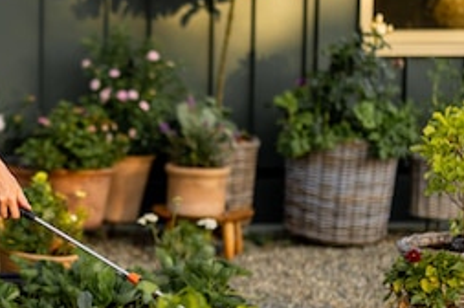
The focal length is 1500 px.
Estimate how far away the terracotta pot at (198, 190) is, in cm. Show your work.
Opposite edges: (166, 190), (227, 190)
True size ~ 27.6 cm
Size in pixels = 227 - 166 = 61 px
Depth = focal length * true size / size in pixels = 1500 * 27.6 / 61 = 678.7 cm
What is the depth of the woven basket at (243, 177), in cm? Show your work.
Opposite edges: (246, 135), (237, 209)
True size ~ 35.2 cm
Size in pixels = sqrt((246 - 237)**2 + (209 - 135)**2) = 75 px
Depth = focal length * true size / size in pixels = 1500 * 35.2 / 75 = 704.0 cm
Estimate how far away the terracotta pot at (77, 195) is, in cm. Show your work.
Opposite edges: (49, 177), (112, 177)
True size ~ 28.9 cm
Size in pixels = 112 - 49 = 63 px
Depth = focal length * true size / size in pixels = 1500 * 28.9 / 63 = 688.1 cm
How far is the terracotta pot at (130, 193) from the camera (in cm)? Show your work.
Opposite edges: (136, 155), (117, 224)
True size ~ 34.2 cm
Size in pixels = sqrt((136 - 117)**2 + (224 - 155)**2) = 72 px
Depth = focal length * true size / size in pixels = 1500 * 34.2 / 72 = 712.5 cm
